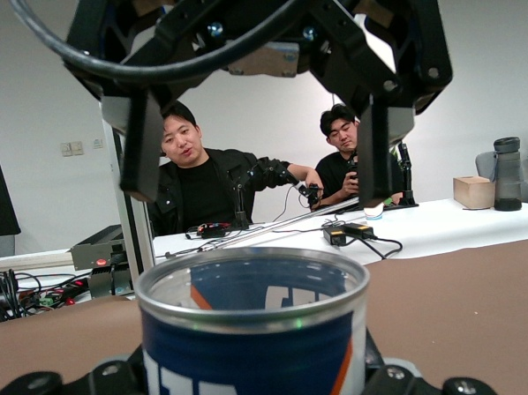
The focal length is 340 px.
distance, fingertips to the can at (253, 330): 8.1 cm
